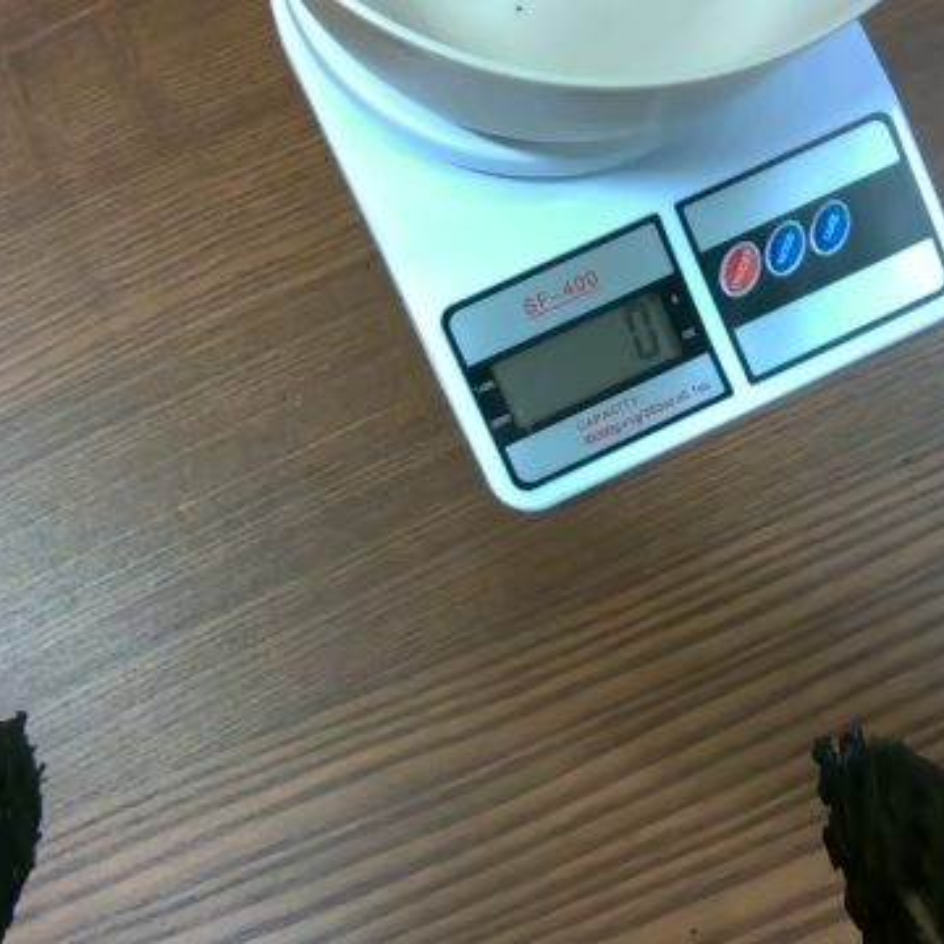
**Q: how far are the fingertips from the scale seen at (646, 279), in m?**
The gap is 0.176m.

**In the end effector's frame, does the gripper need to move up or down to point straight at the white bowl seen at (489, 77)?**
Shift up.

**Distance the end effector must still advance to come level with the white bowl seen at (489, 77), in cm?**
About 10.2cm, forward only.

